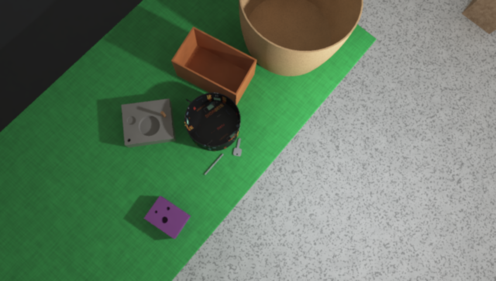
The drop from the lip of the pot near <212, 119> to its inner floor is 5.5 cm.
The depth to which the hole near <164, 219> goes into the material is 2.0 cm.
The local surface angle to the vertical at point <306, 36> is 90°.
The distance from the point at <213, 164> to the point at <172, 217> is 14.5 cm.
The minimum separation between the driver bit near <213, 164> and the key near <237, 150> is 2.2 cm.
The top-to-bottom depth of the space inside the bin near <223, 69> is 7.7 cm.
